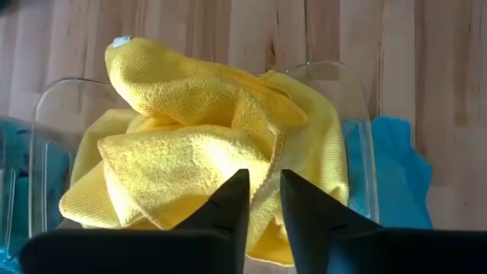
(1) Find the left/right offset of the yellow towel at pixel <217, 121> relative to the tips of the gripper. [metres] Answer in JSON. Count right as positive.
Solution: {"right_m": -0.030}
(2) From where this photo was taken, how far away is the yellow towel? [metres] Answer in JSON.
Solution: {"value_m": 0.175}
(3) how far up or down should you move the gripper, in its own frame, to line up on the yellow towel? [metres] Answer in JSON. Positive means down.
Solution: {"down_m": -0.007}
(4) What's the remaining forward stroke to the cloth at pixel <403, 168>? [metres] Answer in JSON.
Solution: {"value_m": 0.130}
(5) I need to line up with the cloth at pixel <403, 168>. How far sideways? [metres] Answer in JSON. Use signs: + is right.
Solution: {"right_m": 0.152}
